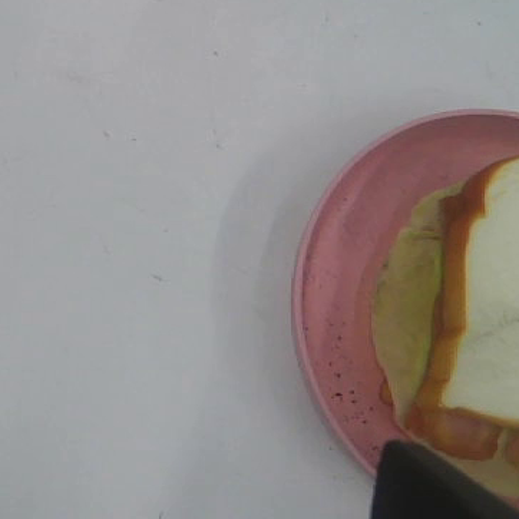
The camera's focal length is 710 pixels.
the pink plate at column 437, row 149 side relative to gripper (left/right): right
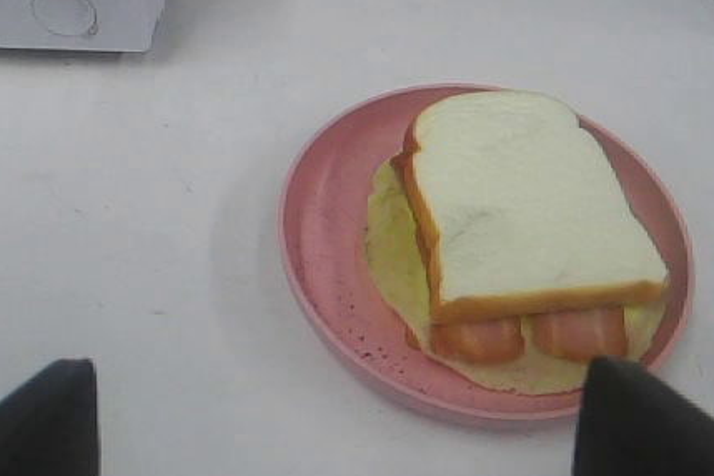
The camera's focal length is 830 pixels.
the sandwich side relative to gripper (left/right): right
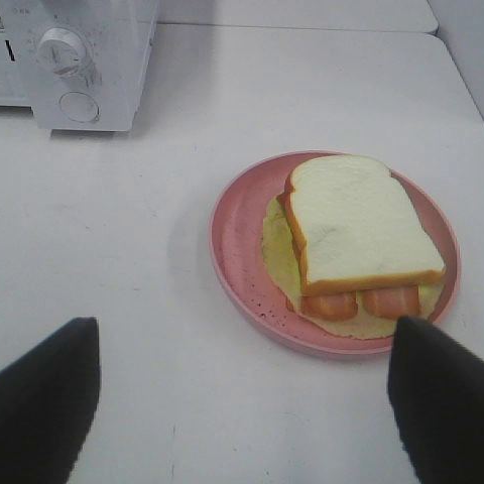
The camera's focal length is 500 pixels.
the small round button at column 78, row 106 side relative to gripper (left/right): left
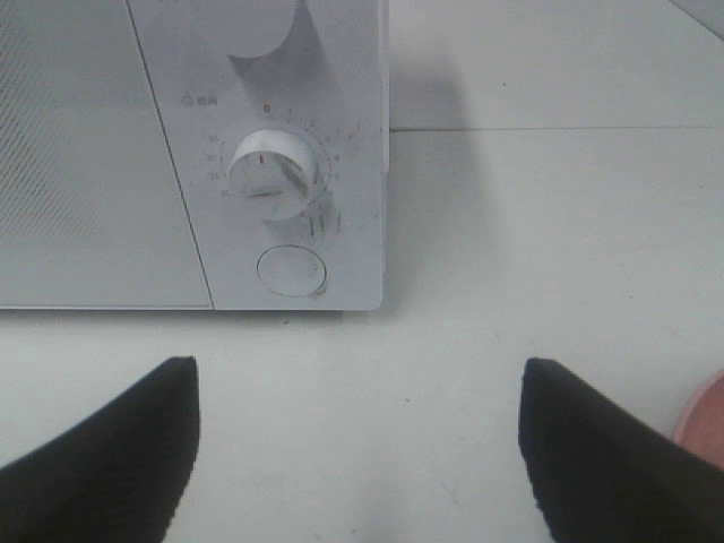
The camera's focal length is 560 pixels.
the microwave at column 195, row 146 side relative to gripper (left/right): left
